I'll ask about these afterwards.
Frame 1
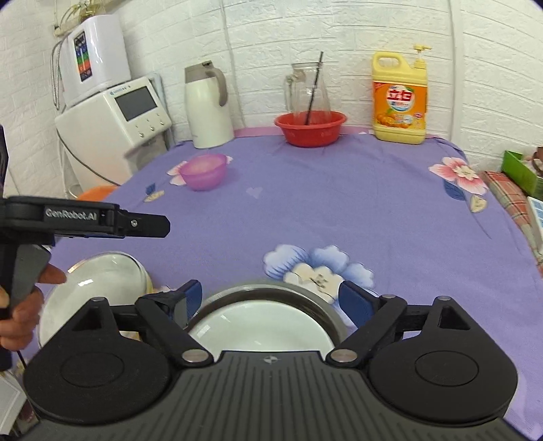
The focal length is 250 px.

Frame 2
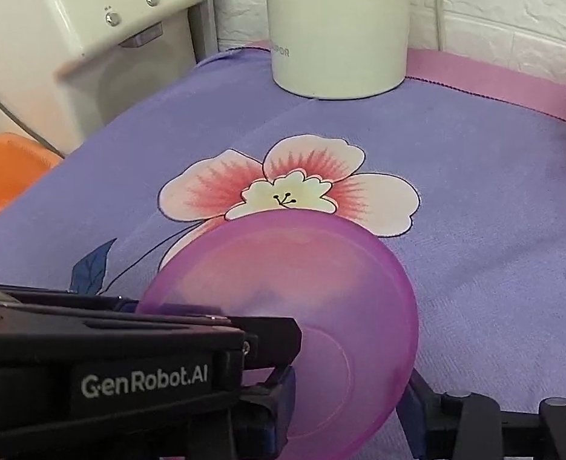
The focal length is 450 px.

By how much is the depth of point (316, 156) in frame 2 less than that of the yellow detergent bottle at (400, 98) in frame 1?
189 millimetres

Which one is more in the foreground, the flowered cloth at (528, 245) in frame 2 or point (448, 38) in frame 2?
the flowered cloth at (528, 245) in frame 2

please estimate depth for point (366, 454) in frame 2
164 millimetres

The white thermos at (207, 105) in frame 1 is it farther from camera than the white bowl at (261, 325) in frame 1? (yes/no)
yes

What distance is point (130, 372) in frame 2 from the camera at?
75 millimetres

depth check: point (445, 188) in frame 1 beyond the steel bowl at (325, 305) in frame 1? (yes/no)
yes

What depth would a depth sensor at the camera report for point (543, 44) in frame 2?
364 millimetres

